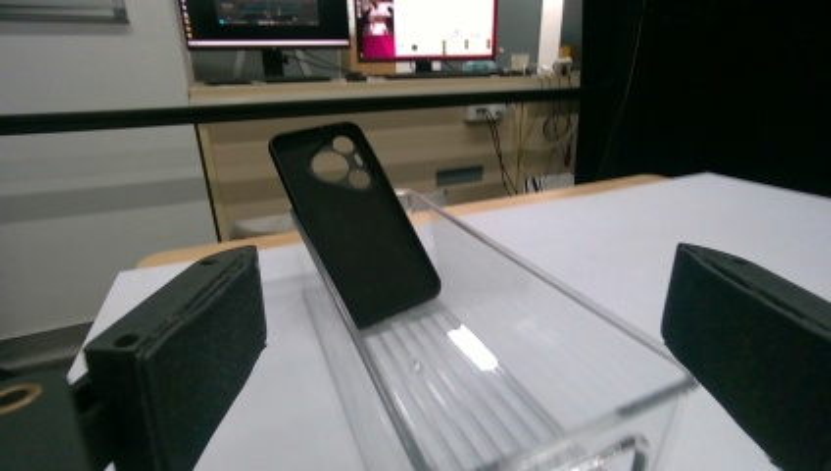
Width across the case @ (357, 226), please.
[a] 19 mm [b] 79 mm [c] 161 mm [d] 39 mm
b
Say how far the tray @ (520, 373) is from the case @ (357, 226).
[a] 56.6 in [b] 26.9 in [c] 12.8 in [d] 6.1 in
d
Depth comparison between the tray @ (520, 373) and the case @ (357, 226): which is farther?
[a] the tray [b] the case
b
